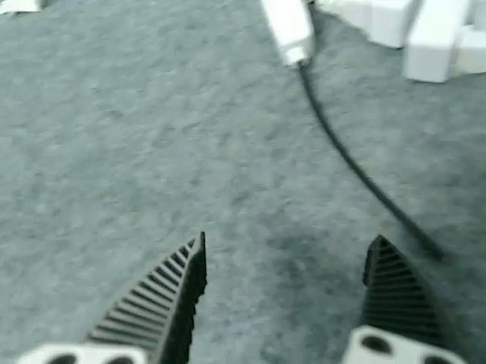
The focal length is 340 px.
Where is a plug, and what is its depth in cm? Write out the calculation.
Location: (289, 19)
Endpoints: (273, 34), (312, 24)
Apparent size = sqrt((312 - 273)^2 + (34 - 24)^2) = 40 px
True size ≈ 2.1 cm
Distance = focal length * true size / apparent size = 340 * 2.1 / 40 = 17.9 cm
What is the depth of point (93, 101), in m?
0.231
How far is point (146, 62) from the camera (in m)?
0.227
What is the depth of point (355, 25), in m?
0.184
